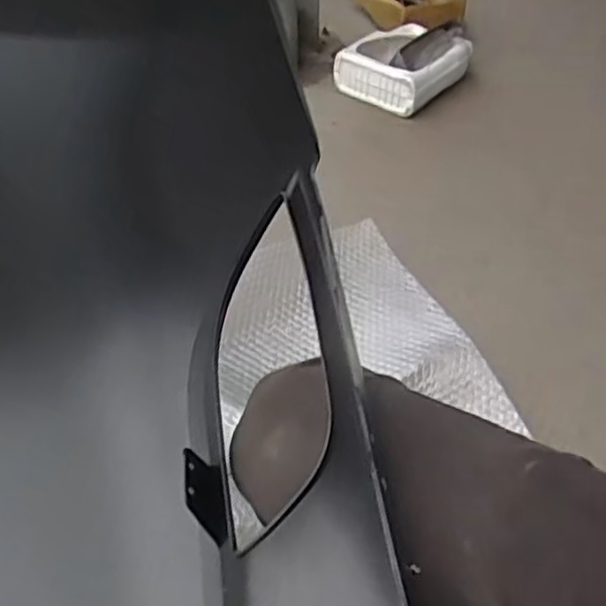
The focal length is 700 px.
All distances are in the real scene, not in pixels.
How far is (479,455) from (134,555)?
0.249 m

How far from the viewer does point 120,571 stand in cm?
49.6

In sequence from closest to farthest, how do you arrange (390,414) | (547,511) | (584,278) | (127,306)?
(547,511) < (390,414) < (127,306) < (584,278)

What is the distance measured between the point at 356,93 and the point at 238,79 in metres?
1.136

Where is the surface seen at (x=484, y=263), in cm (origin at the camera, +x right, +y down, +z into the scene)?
(32.6, -7.0, 122.7)

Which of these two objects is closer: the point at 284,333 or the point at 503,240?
the point at 284,333

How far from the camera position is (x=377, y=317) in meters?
1.017

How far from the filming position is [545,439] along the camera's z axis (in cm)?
90.1

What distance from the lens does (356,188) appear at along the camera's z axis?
1.284m

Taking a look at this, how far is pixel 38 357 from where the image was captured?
0.497m

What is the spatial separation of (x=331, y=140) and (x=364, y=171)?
3.68 inches

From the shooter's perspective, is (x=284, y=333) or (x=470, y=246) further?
(x=470, y=246)

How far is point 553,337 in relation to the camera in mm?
1074

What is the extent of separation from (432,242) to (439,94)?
1.423 ft

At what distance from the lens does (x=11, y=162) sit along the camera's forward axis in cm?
45.2

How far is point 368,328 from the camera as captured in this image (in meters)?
0.999

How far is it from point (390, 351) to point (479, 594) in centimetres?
58.5

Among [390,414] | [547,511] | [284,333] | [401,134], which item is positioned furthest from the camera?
[401,134]

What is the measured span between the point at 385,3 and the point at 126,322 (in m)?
1.465

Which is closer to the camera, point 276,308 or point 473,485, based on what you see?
point 473,485

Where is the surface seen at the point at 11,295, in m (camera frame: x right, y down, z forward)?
(-0.193, -0.006, 0.485)

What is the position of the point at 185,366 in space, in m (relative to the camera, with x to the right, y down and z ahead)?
(-0.080, 0.044, 0.498)

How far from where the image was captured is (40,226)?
47.1cm
